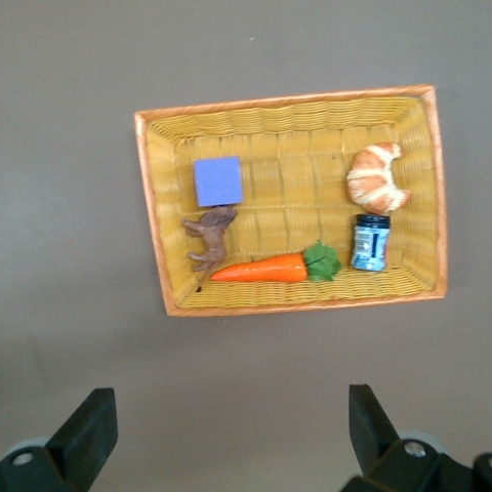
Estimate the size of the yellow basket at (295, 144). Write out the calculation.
Physical span ≈ 39.5 cm
Opposite edges: (148, 216), (443, 190)
Span in pixels = √((443 - 148)² + (216 - 190)²) = 296 px
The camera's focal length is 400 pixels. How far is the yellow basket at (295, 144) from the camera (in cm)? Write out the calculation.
Distance = focal length × physical span / span in pixels = 400 × 39.5 / 296 = 53.4 cm
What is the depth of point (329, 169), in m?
0.582
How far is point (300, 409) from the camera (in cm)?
63.8
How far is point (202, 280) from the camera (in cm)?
60.0
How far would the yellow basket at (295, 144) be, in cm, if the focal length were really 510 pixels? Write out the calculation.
Distance = focal length × physical span / span in pixels = 510 × 39.5 / 296 = 68.1 cm
